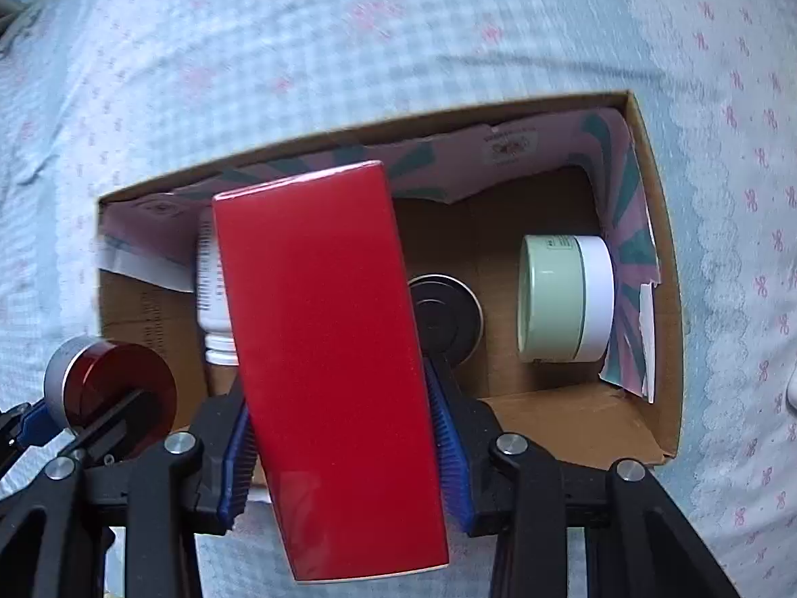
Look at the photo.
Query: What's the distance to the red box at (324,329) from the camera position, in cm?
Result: 7.9 centimetres.
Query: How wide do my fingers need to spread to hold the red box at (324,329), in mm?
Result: 37 millimetres.
